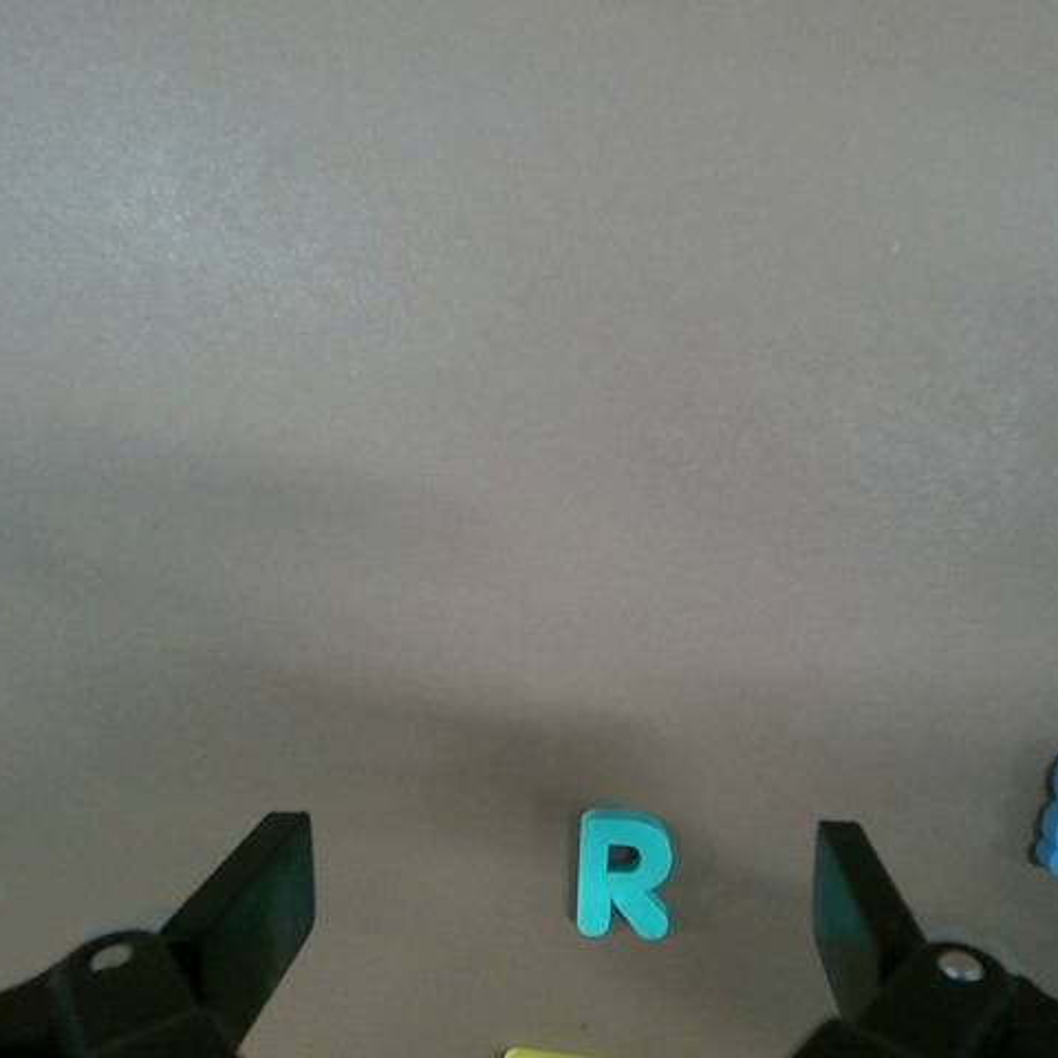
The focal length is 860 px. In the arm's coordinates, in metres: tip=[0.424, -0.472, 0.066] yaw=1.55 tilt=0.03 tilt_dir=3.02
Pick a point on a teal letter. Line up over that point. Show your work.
Teal letter: pixel (620, 882)
Going straight down, the gripper lands at: (582, 749)
Gap right in the picture ~ 0.010 m
Gap up in the picture ~ -0.034 m
Picture right, in the arm's axes = (cos(yaw), sin(yaw)) = (cos(1.55), sin(1.55)) = (0.021, 1.000)
Picture up, in the arm's axes = (-sin(yaw), cos(yaw)) = (-1.000, 0.021)
Move = gap right * picture right + gap up * picture up = 0.010 * (0.021, 1.000) + (-0.034) * (-1.000, 0.021) = (0.034, 0.009) m
Goal = tip + move = (0.424, -0.472) + (0.034, 0.009) = (0.458, -0.463) m
Length of the move = sqrt(0.034**2 + 0.009**2) = 0.035 m
Lined up to begin with (within 0.02 m)? 0.035 >= 0.02, so no
